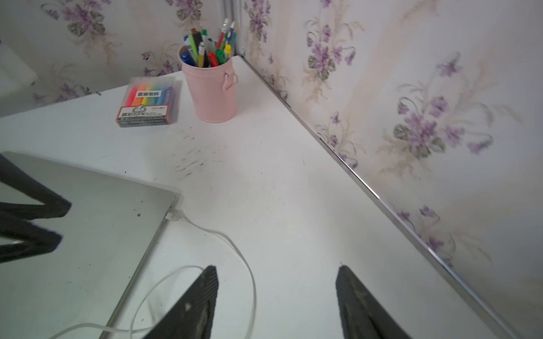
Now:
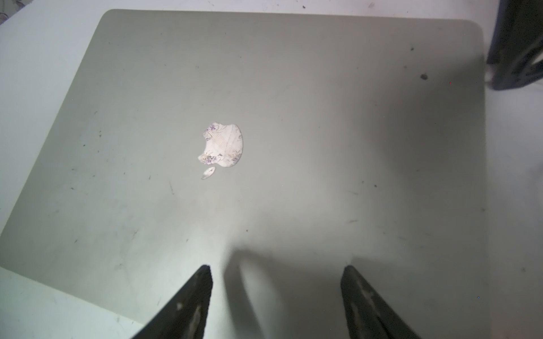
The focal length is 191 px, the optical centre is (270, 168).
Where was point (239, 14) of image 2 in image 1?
[93, 173]
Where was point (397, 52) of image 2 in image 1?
[149, 211]
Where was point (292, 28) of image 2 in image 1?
[112, 187]
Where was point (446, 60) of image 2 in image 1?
[165, 219]
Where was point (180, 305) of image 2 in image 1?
on the gripper
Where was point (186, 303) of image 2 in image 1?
on the gripper
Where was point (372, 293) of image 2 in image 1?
on the gripper
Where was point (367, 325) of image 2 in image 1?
on the gripper
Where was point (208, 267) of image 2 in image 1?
on the gripper
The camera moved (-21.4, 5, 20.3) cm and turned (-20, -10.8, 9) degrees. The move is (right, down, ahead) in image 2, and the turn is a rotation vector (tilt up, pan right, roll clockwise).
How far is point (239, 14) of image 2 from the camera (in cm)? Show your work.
Same point in image 1: (93, 173)
Lens distortion: small, but non-square pixels can throw off triangulation
Depth by eye ≈ 16.0 cm
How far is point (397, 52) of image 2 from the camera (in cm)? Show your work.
Same point in image 1: (149, 211)
Lens distortion: small, but non-square pixels can throw off triangulation
Depth by eye ≈ 13.2 cm
